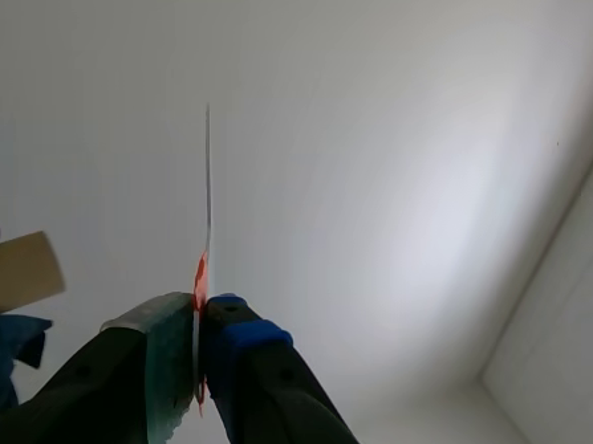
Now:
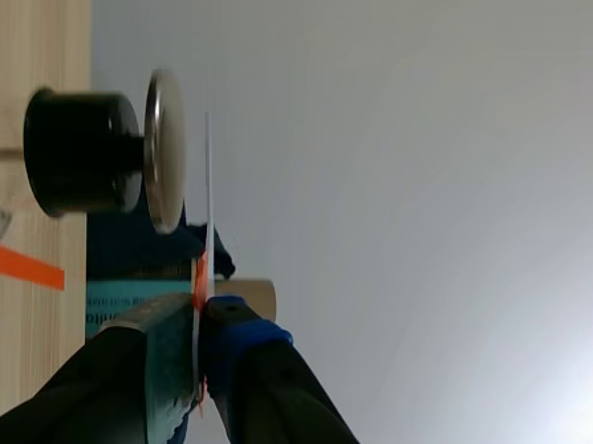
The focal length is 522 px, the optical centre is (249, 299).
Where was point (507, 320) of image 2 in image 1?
[325, 184]
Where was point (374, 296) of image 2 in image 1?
[193, 202]
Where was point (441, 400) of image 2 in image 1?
[294, 278]
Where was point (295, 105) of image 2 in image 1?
[22, 20]
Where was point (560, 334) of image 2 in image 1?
[376, 183]
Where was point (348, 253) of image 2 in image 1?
[149, 167]
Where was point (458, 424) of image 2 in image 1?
[317, 294]
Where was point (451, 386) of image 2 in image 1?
[298, 262]
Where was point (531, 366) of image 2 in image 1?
[361, 220]
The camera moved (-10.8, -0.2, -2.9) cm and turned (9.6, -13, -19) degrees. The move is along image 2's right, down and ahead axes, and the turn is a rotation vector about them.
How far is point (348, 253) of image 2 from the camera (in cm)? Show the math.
Match in image 1: (149, 167)
Lens distortion: small
With the camera's turn undone = (149, 167) rotated by (-9.6, 13, 19) degrees = (300, 252)
Disparity in x = 300 - 348 = -48 px
Pixels from centre = 300 - 249 = 51 px
Depth = (focal length * move right - pixels from centre * move ahead) / disparity = (522 * (-10.8) - 51 * (-2.9)) / (-48) = (-5637.6 - (-147.9)) / (-48) = -5489.7 / (-48) = 114.4 cm
